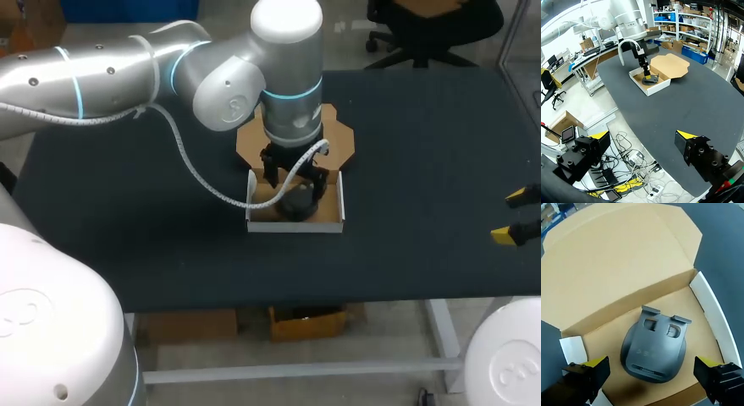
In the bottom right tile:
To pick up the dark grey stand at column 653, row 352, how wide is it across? ~8.4cm
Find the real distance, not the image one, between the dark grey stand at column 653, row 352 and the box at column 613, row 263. ~11.6cm
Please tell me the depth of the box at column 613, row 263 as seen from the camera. ~12.6cm
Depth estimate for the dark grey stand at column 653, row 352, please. ~13.5cm
